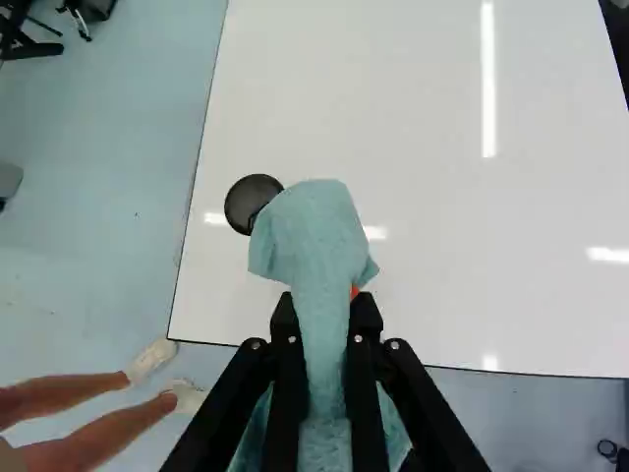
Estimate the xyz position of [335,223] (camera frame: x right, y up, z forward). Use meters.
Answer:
(0.009, 0.016, 0.176)

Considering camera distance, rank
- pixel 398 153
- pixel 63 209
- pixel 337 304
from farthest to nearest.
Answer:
pixel 63 209
pixel 398 153
pixel 337 304

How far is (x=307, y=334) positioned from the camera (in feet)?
0.41

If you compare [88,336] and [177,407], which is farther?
[88,336]

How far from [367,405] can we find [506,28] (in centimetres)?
51.7

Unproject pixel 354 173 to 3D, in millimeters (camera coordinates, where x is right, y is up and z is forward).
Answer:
(39, 92, 303)

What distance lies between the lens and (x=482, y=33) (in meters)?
0.33

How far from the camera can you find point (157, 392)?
104.8 centimetres

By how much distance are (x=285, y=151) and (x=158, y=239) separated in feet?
3.81

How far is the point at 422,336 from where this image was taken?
25.7 cm

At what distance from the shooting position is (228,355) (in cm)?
104.8

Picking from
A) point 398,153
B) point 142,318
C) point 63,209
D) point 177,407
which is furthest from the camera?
point 63,209

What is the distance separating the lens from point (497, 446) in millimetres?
898

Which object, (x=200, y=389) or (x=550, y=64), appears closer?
(x=550, y=64)

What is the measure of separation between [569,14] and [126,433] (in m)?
1.38

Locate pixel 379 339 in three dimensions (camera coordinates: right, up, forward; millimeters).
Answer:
(32, -54, 135)

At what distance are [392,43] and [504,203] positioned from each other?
0.27 metres

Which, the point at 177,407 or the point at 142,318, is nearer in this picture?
the point at 177,407

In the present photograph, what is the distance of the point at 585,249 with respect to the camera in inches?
10.67

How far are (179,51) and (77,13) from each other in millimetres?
758

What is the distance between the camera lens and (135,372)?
1.01 m

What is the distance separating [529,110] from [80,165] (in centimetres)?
194.9

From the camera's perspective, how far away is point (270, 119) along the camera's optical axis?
0.33 metres
